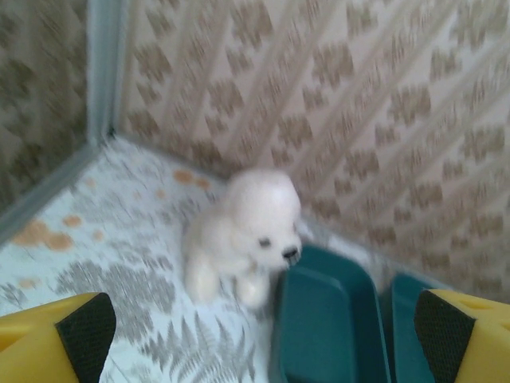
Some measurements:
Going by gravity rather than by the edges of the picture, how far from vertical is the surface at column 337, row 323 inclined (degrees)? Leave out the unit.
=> 89
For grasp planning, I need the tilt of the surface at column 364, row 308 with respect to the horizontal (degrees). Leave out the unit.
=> 83
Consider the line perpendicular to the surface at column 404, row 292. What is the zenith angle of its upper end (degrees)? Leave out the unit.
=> 76
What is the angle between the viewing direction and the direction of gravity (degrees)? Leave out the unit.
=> 49
